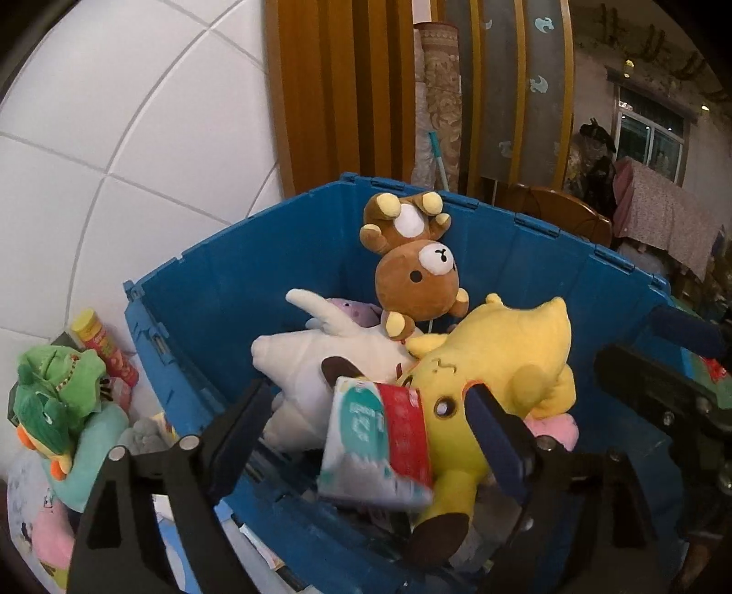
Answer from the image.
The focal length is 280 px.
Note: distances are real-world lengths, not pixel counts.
Query: What is the direct line distance between point column 386, row 299 and point column 155, row 326?
Result: The distance is about 25.1 centimeters.
Query: What is the direct line distance between point column 494, row 381 and point column 263, row 334?
Result: The distance is about 34.9 centimeters.
Query: What is the direct line distance between point column 307, row 76 and point column 223, row 483?
Result: The distance is about 73.9 centimeters.
Query: How far does the camera sit from point column 155, row 326?
Result: The camera is 17.8 centimeters from point column 155, row 326.
